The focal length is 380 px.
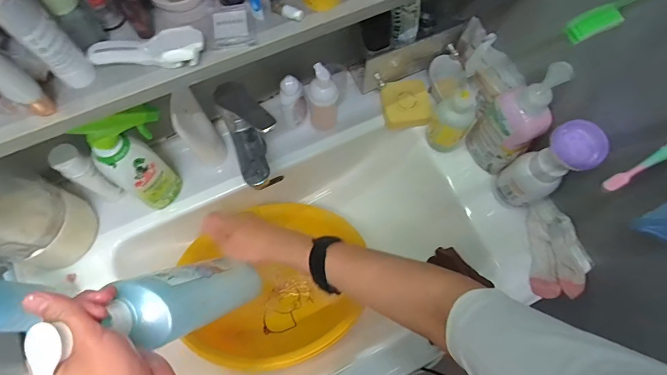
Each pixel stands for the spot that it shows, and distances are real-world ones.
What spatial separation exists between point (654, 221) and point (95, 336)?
1.635ft

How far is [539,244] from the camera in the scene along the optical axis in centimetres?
61.9

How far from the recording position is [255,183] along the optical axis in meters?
0.488

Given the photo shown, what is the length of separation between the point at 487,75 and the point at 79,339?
0.630 m

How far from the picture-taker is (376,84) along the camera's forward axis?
0.647 meters

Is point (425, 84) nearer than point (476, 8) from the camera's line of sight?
No

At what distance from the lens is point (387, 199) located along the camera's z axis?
2.530 ft

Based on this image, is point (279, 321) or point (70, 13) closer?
point (70, 13)

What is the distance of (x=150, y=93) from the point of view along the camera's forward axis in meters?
0.372

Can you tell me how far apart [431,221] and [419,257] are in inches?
3.45

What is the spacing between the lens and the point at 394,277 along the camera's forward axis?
16.11 inches

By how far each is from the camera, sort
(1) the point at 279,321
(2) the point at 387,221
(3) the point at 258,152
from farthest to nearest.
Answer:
(2) the point at 387,221, (1) the point at 279,321, (3) the point at 258,152

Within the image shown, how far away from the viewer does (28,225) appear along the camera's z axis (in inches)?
20.72

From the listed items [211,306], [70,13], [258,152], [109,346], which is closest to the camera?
[109,346]

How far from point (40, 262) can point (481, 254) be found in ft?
2.314

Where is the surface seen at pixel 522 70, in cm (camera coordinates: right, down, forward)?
(28.6, -17.8, 58.1)

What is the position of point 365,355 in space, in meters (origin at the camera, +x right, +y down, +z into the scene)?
(0.047, 0.246, 0.562)

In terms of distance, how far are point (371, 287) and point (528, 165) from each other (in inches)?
11.93

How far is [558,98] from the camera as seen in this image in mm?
553

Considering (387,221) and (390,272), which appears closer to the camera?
(390,272)

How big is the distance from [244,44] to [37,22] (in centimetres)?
15.8

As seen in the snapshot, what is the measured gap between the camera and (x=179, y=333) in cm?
34.4

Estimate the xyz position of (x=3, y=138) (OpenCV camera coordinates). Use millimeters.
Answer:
(-296, -44, 344)
